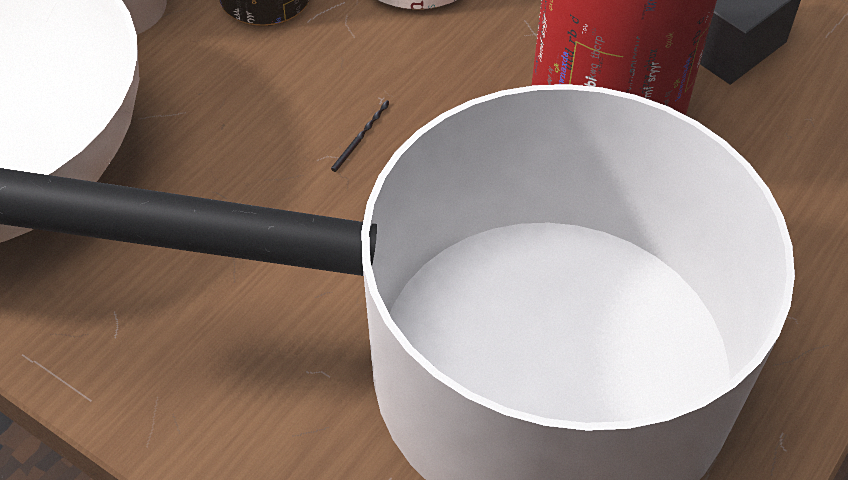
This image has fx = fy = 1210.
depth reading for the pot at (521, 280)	57.6 cm
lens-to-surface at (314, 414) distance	53.5 cm
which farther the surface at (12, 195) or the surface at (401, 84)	The surface at (401, 84)
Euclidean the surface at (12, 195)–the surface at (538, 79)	26.2 cm
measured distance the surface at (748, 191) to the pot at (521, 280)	12.1 cm
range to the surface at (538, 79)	59.7 cm
